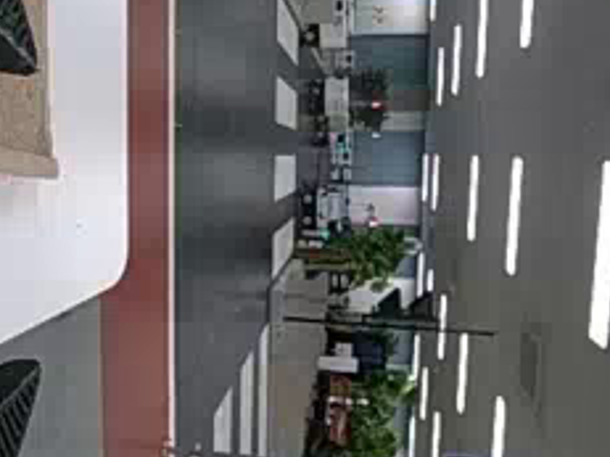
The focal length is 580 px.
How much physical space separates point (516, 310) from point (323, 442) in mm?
5656

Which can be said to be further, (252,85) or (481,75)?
(481,75)

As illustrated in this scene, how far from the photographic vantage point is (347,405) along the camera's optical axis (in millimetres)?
12012

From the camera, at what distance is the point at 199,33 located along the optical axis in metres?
3.65

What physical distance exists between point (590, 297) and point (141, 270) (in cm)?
322.7

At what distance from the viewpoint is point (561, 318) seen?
15.961ft

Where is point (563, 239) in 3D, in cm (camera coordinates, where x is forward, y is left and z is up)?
(487.6, -211.8, -8.3)

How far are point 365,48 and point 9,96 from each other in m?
13.29

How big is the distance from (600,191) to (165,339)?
3.16m

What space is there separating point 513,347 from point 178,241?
13.880ft

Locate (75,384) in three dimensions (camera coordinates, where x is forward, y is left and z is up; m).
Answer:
(2.353, 0.968, -0.654)

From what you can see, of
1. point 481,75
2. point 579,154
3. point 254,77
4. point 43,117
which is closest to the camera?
point 43,117

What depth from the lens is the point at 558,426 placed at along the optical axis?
481.7 centimetres

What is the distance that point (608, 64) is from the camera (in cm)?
406.4

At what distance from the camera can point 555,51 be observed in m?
5.22

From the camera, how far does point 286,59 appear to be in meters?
7.37

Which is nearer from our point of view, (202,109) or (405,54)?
(202,109)

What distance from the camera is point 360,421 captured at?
38.020ft

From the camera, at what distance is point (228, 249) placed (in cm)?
470.9

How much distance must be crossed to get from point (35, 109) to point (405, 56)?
13.28m

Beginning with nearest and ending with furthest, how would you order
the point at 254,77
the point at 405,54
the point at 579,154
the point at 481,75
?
the point at 579,154, the point at 254,77, the point at 481,75, the point at 405,54

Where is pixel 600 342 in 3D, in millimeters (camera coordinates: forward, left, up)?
(3993, -1971, -759)

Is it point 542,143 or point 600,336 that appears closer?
point 600,336
